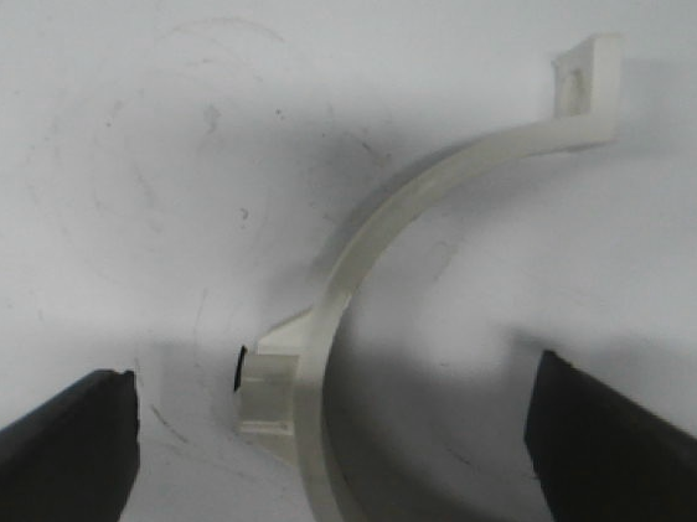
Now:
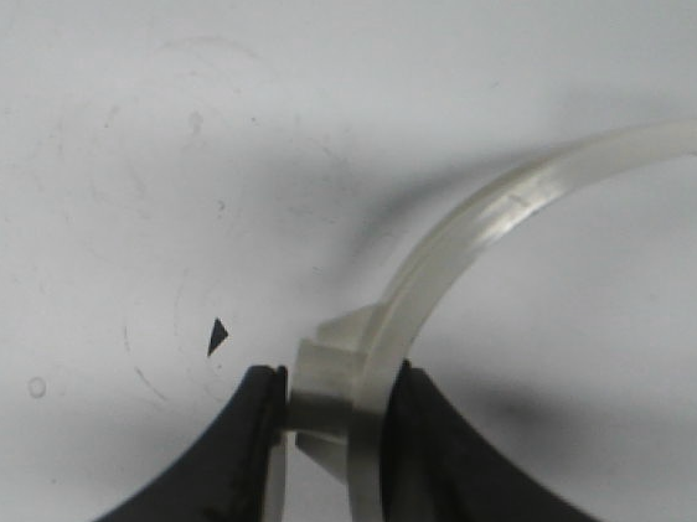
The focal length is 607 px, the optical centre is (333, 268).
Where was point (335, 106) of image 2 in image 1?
[375, 91]
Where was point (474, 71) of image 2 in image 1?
[541, 43]
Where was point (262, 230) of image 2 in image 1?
[292, 241]
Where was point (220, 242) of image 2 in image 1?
[243, 257]
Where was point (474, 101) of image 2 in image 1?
[542, 79]
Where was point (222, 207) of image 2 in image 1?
[245, 216]
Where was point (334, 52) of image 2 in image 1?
[372, 28]
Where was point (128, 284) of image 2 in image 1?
[139, 309]
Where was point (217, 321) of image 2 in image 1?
[243, 349]
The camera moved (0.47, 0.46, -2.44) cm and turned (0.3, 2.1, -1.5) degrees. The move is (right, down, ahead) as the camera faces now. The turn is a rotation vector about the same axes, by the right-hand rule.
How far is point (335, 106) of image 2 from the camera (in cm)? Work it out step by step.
Same point in image 1: (375, 91)
Lens distortion: small
With the camera's turn undone = (375, 91) rotated by (-0.3, -2.1, 1.5) degrees = (357, 96)
Parallax in x = 357 - 335 = 22 px
Pixels from centre = 357 - 333 = 24 px
Depth = (focal length * move right - pixels from centre * move ahead) / parallax = (607 * 0.47 - 24 * (-2.44)) / 22 = (285.29 - (-58.56)) / 22 = 343.85 / 22 = 15.6 cm
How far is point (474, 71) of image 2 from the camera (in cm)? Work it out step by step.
Same point in image 1: (541, 43)
Lens distortion: small
With the camera's turn undone = (541, 43) rotated by (-0.3, -2.1, 1.5) degrees = (522, 54)
Parallax in x = 522 - 474 = 48 px
Pixels from centre = 522 - 333 = 189 px
Depth = (focal length * move right - pixels from centre * move ahead) / parallax = (607 * 0.47 - 189 * (-2.44)) / 48 = (285.29 - (-461.16)) / 48 = 746.45 / 48 = 15.6 cm
